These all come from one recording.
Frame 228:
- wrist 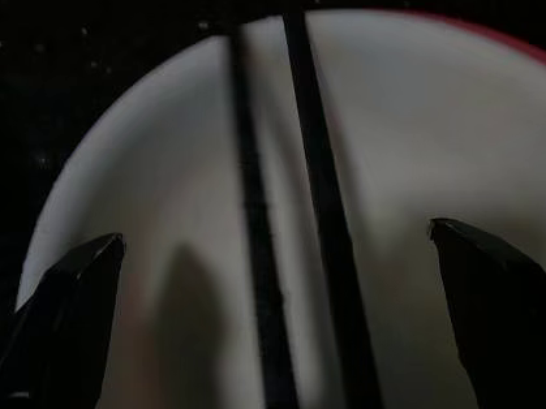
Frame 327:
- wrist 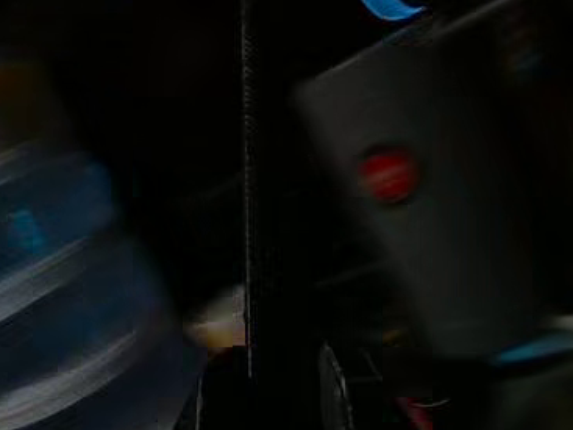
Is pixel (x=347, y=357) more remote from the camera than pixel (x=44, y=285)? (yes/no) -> no
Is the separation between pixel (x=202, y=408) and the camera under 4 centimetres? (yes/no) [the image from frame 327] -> no
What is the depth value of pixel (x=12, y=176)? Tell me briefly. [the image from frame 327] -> Roughly 52.6 centimetres.
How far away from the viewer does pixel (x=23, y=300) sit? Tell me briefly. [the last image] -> 52.5 centimetres or so.
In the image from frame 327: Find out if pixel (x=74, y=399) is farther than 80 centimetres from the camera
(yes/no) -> no
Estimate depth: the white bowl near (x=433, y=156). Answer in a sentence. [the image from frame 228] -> It's roughly 14.7 centimetres from the lens.
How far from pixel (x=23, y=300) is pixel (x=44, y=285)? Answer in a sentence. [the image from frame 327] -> I'd say 2.4 centimetres.
